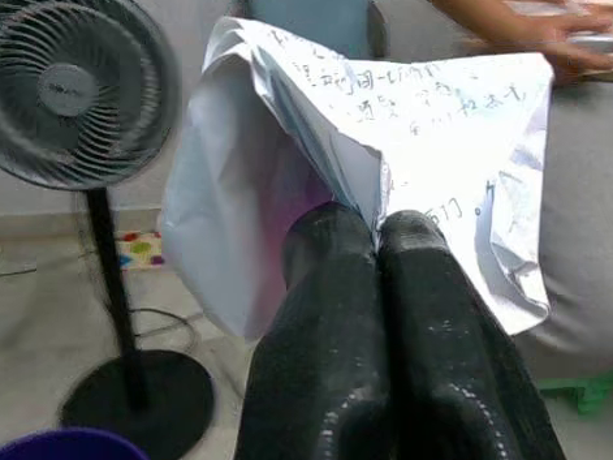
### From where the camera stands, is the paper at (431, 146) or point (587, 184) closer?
paper at (431, 146)

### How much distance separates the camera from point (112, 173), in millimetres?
697

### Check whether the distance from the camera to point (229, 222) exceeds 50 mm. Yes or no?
Yes.

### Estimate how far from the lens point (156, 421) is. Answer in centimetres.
99.8

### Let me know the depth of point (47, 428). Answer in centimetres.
99.6

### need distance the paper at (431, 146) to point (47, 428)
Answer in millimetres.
1071

